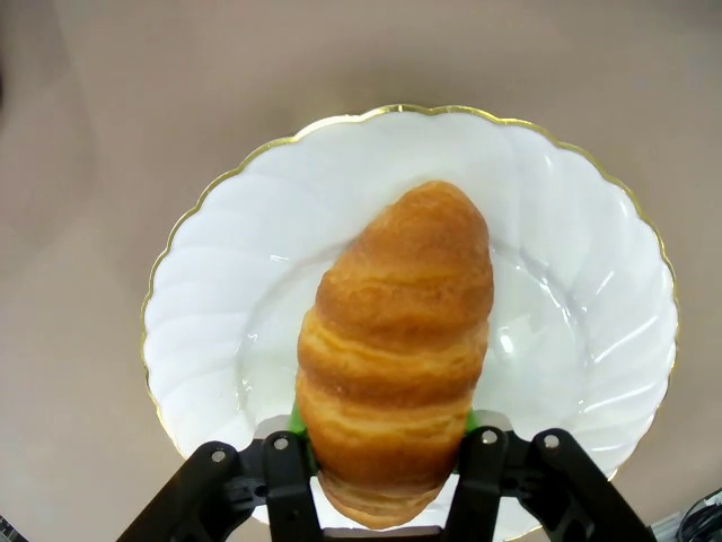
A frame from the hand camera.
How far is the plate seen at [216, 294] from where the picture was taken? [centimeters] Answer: From the lens, the plate seen at [216, 294] is about 13.7 centimeters away.
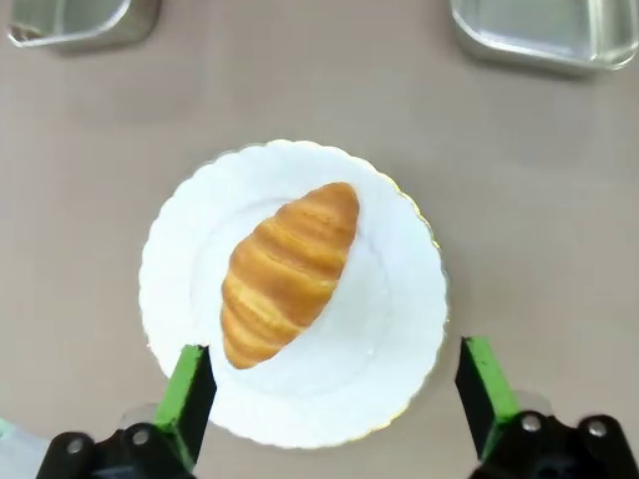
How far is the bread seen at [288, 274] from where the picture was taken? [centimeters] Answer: From the lens, the bread seen at [288, 274] is about 26.5 centimeters away.
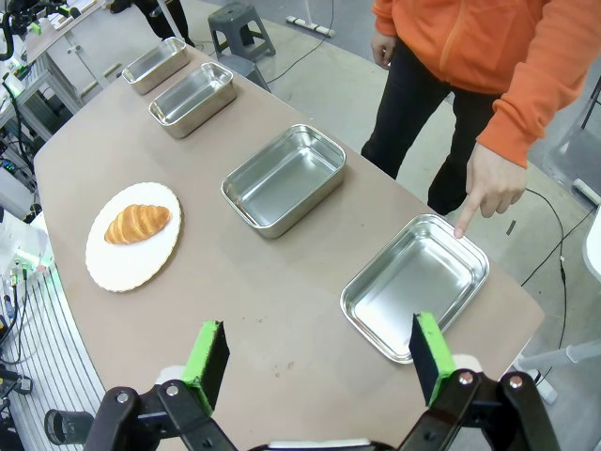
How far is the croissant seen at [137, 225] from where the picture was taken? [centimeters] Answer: From the lens, the croissant seen at [137, 225] is about 54.5 centimeters away.
